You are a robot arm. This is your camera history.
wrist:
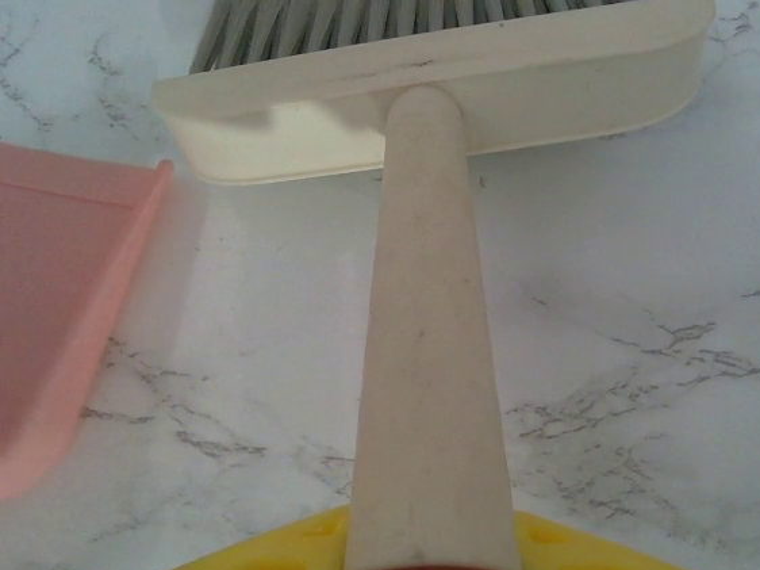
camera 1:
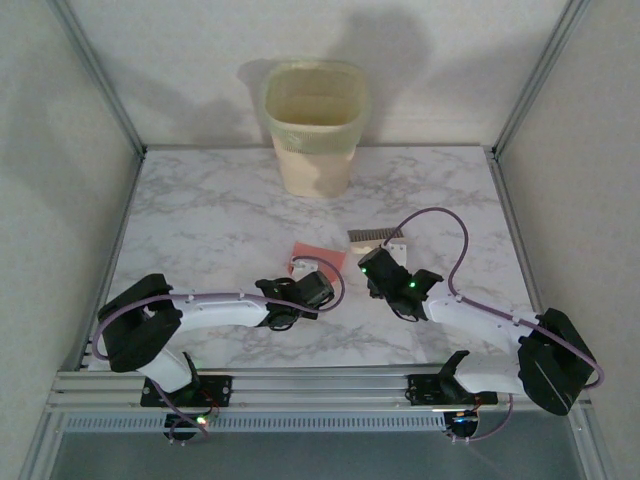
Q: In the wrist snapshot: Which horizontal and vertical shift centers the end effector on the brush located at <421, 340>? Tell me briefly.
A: Roughly 0.1 inches to the left and 1.3 inches up.
